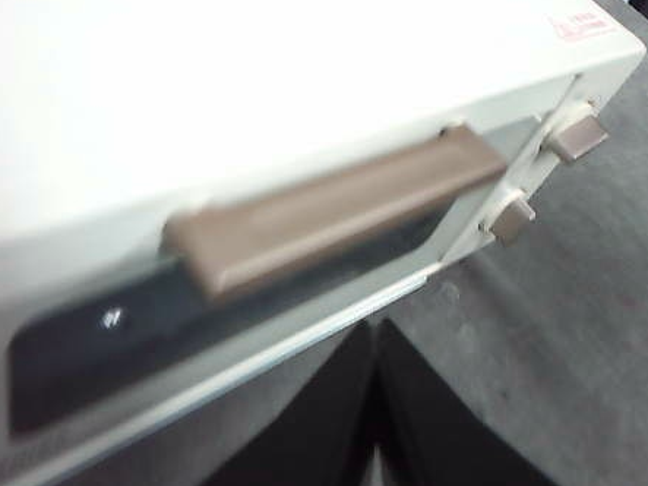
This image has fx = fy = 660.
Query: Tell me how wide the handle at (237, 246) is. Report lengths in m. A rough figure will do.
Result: 0.03 m.
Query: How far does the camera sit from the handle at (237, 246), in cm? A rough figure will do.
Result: 20 cm.
